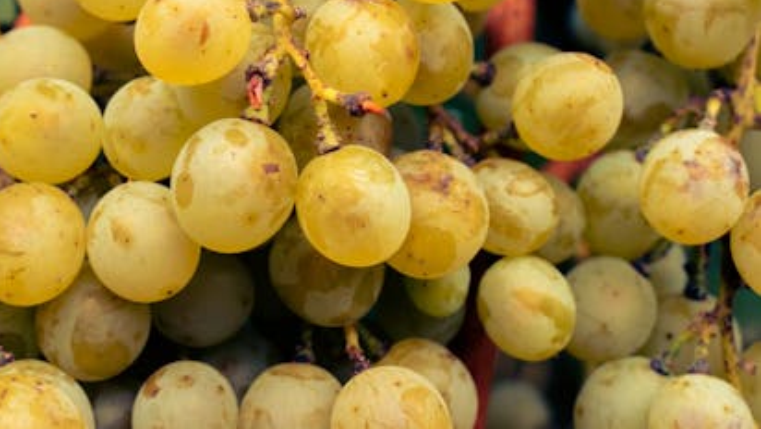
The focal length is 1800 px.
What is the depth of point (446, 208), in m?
0.235
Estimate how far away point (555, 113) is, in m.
0.246
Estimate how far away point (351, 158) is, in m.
0.223
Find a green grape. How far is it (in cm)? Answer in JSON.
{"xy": [233, 185], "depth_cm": 22.2}
